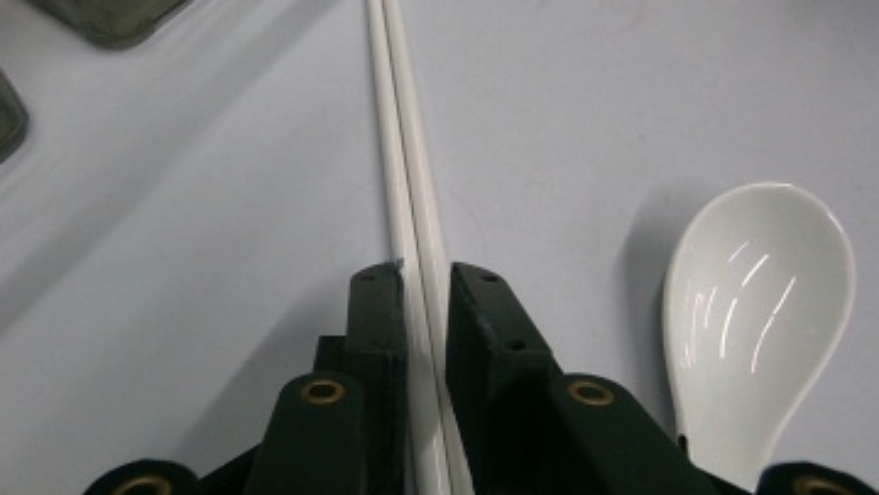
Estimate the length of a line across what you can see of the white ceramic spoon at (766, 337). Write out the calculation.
Actual size ~ 3.5 cm
Endpoints: (667, 278), (821, 369)
Size in the image = sqrt((821 - 667)**2 + (369 - 278)**2) = 179 px
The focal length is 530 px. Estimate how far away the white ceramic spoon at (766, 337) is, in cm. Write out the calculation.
Distance = focal length * actual size / size in the image = 530 * 3.5 / 179 = 10.4 cm
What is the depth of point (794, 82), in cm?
17.7
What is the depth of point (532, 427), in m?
0.074
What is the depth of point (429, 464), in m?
0.097
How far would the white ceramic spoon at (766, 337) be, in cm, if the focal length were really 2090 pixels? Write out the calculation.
Distance = focal length * actual size / size in the image = 2090 * 3.5 / 179 = 40.9 cm
